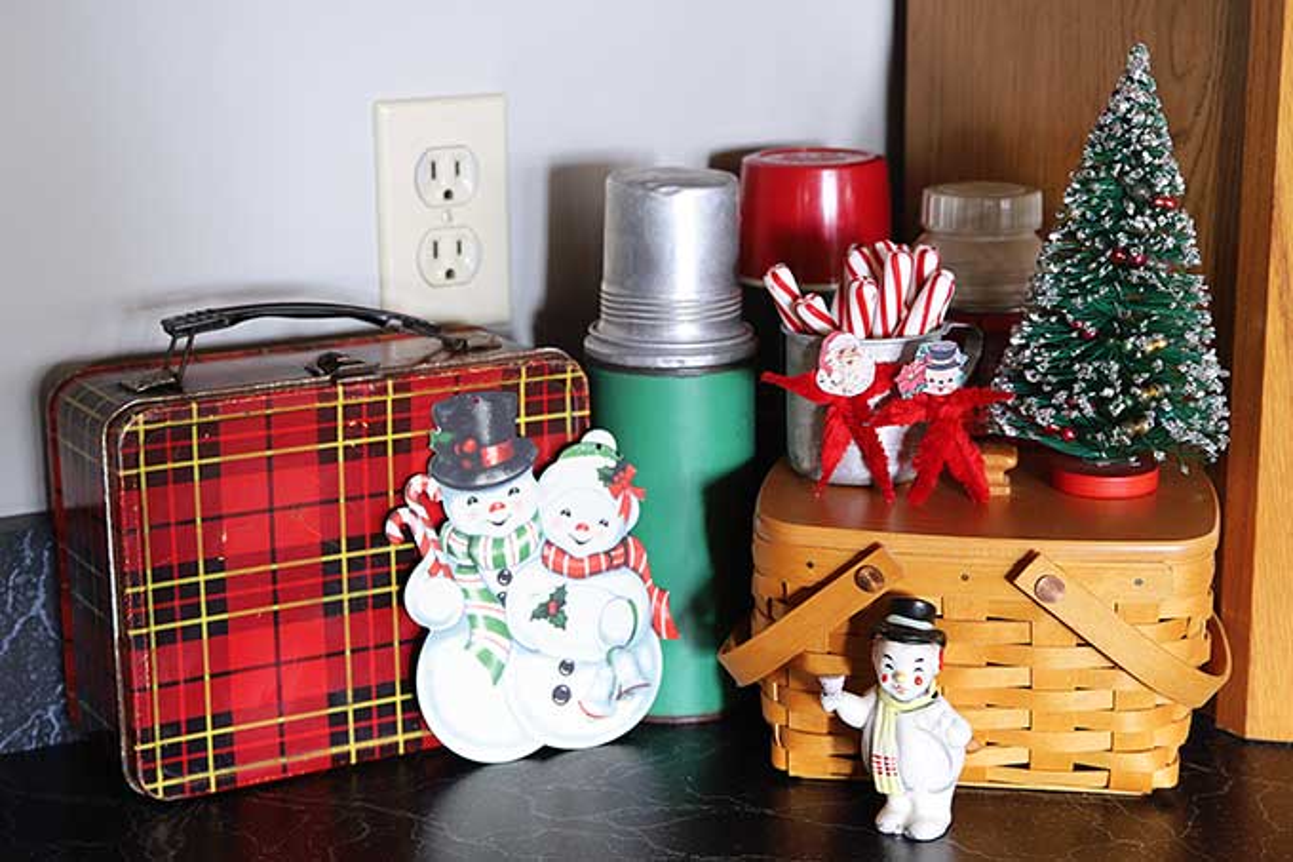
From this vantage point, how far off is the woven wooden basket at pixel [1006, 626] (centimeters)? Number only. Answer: 131.6
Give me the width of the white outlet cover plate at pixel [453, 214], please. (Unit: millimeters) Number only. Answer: 64
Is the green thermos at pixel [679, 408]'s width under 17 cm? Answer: yep
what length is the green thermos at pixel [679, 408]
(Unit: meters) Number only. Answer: 0.261
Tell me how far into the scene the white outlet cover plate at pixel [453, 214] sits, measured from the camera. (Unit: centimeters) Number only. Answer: 147.3
